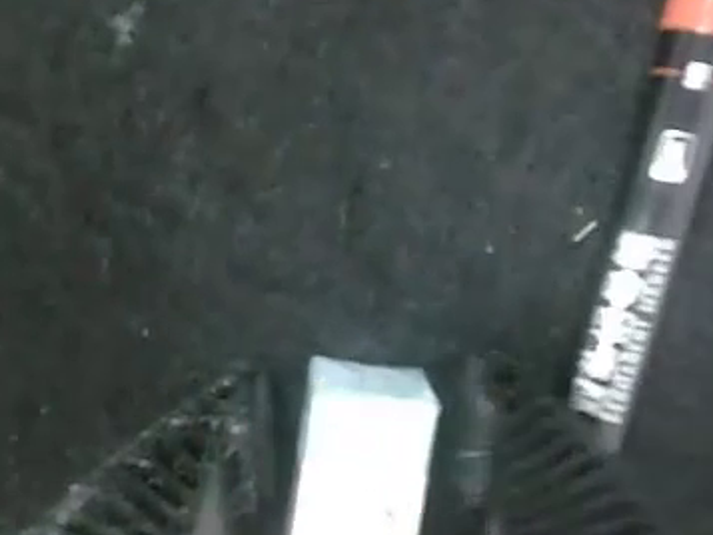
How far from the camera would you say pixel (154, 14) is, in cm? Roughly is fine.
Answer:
Looks like 12 cm.
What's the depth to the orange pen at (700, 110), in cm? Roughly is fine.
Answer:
12 cm, roughly.
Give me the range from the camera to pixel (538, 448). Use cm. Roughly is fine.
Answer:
About 11 cm from the camera.
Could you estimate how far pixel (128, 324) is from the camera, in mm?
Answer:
Around 126 mm.
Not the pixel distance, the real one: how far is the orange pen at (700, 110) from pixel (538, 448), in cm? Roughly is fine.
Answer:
roughly 5 cm
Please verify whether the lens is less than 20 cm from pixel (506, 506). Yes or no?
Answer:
yes
